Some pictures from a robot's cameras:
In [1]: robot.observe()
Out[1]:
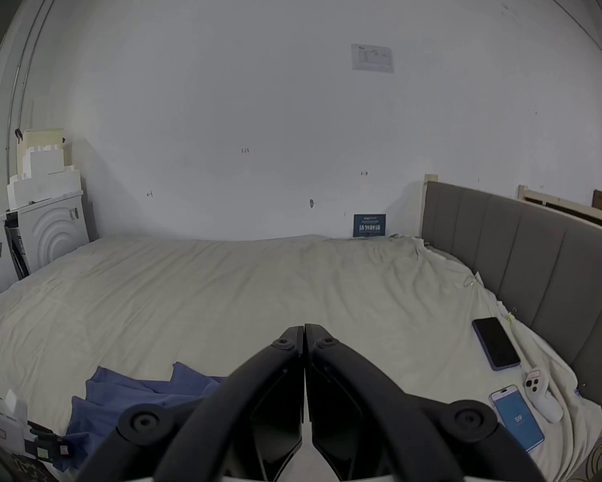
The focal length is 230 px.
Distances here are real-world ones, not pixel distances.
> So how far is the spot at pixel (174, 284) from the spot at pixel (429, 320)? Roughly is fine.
Just about 782 mm.
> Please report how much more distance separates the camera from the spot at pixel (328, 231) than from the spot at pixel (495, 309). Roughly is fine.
The spot at pixel (328, 231) sits 764 mm further back.
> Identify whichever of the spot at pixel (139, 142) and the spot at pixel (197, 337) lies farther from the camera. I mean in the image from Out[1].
I think the spot at pixel (139, 142).
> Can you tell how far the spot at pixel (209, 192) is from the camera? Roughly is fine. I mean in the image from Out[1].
About 1170 mm from the camera.
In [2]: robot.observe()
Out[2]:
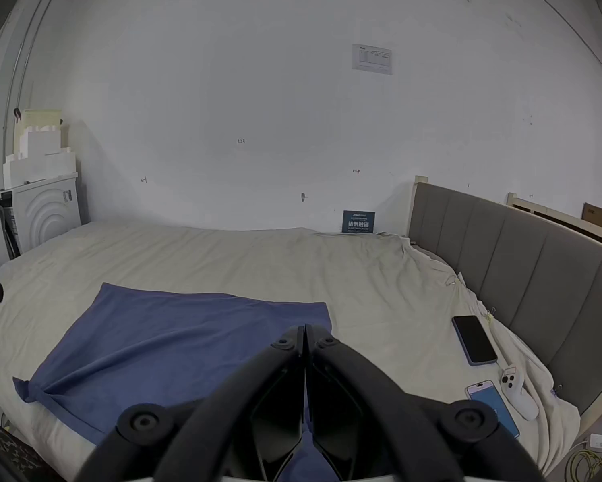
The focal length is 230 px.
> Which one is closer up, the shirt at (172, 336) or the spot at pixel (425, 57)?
The shirt at (172, 336) is nearer the lens.
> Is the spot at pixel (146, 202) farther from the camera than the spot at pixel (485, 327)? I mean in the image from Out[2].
yes
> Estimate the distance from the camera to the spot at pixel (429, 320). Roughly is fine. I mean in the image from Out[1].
Its depth is about 493 mm.
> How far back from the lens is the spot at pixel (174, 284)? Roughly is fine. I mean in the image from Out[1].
It's about 705 mm away.
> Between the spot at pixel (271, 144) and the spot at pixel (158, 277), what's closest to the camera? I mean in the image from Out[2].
The spot at pixel (158, 277).
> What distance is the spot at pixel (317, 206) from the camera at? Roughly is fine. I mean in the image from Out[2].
That's 1205 mm.
